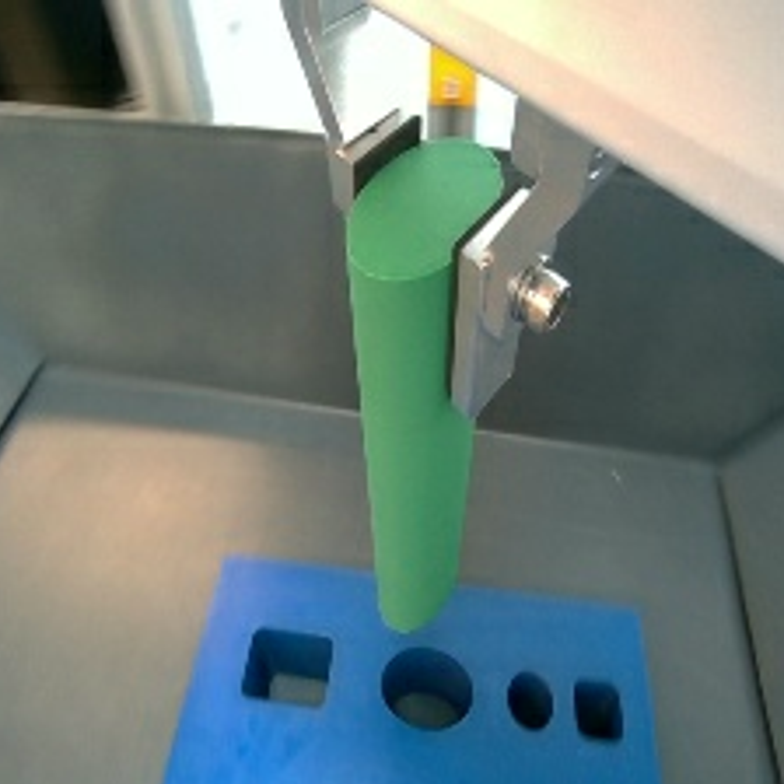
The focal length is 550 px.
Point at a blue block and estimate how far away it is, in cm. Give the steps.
Pixel: (295, 736)
Endpoints: (180, 728), (652, 728)
Size in pixels = 652 - 180 = 472 px
Actual size ~ 22.8 cm
Depth = focal length * actual size / size in pixels = 550 * 22.8 / 472 = 26.6 cm
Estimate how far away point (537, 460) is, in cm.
40.2
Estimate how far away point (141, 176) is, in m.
0.352
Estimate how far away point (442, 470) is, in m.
0.156
